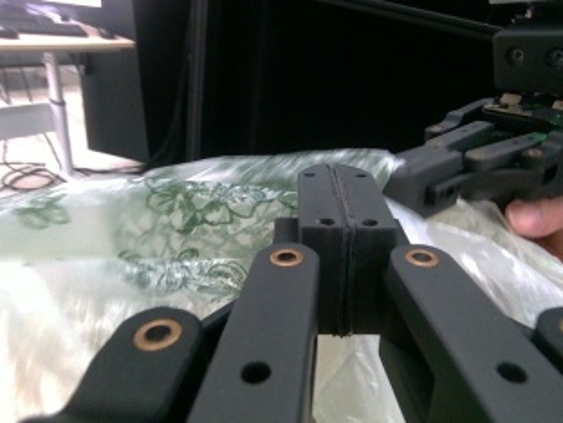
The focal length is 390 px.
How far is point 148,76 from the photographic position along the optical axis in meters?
1.727

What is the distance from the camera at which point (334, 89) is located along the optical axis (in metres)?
1.303

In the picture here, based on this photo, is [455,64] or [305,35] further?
[305,35]

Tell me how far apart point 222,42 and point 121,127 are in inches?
28.80

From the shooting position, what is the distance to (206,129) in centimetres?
169.2

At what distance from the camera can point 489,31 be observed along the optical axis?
0.925 metres

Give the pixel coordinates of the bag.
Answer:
(150, 237)

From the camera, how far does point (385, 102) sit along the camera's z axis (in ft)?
3.927

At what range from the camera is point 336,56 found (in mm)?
1253

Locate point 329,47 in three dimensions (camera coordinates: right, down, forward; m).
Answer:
(0.157, -0.531, 1.260)

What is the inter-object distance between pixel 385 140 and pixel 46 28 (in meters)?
1.305

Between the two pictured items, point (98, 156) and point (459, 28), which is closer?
point (459, 28)

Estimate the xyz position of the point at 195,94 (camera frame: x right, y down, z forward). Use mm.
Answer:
(-344, -472, 1610)

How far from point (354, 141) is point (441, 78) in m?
0.352

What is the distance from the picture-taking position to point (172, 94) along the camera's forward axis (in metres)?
1.814

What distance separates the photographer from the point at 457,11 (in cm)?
97.0

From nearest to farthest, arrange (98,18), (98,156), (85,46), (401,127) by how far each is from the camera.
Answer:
(401,127) < (85,46) < (98,18) < (98,156)

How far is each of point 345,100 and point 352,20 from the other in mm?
241
